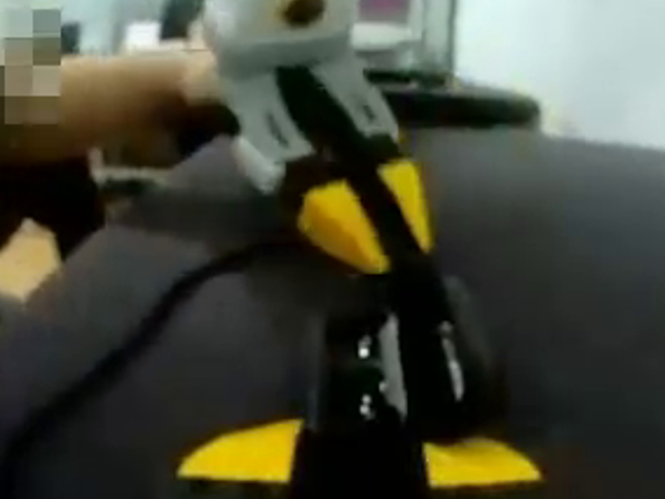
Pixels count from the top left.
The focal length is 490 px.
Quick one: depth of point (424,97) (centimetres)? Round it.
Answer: Around 130 cm.
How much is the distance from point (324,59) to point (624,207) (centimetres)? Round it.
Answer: Around 27 cm.
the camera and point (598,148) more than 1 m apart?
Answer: No.
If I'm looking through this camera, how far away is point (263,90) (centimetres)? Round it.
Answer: Around 25 cm.
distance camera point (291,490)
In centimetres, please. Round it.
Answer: Around 8 cm.
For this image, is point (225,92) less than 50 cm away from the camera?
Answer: Yes.
